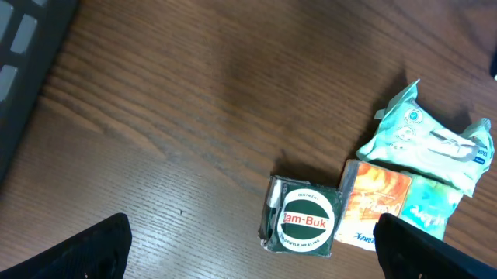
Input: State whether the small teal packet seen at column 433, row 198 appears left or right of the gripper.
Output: Right
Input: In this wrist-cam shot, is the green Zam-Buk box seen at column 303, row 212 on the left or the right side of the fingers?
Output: Right
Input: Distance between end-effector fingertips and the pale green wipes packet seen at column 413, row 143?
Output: 184mm
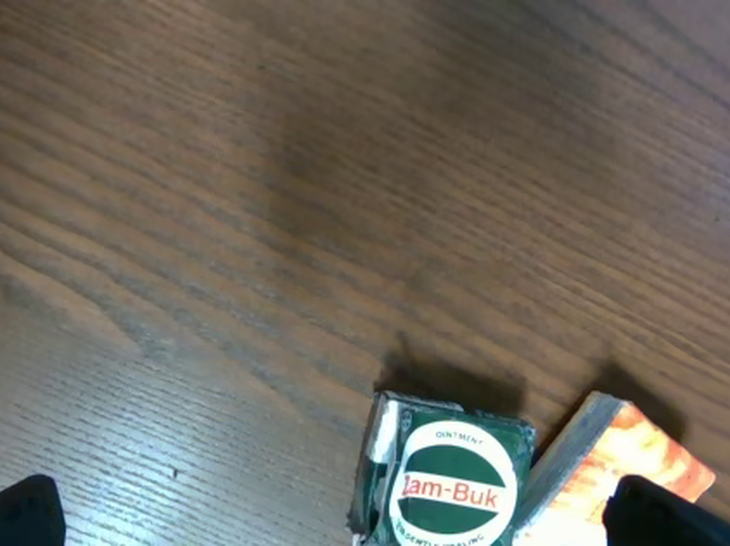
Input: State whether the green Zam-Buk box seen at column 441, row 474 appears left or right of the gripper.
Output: Right
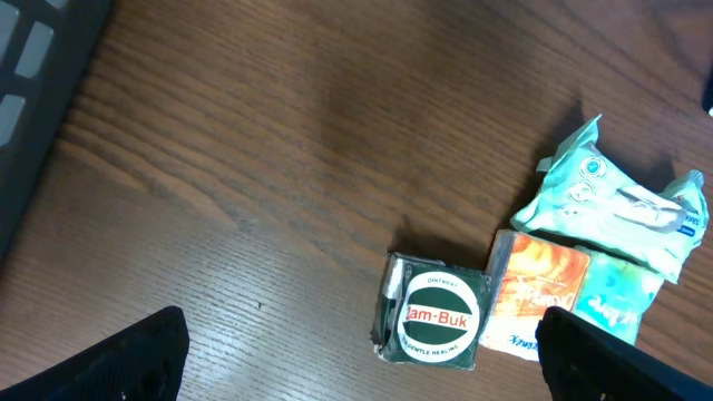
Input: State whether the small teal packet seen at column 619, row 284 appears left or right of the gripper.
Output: Right
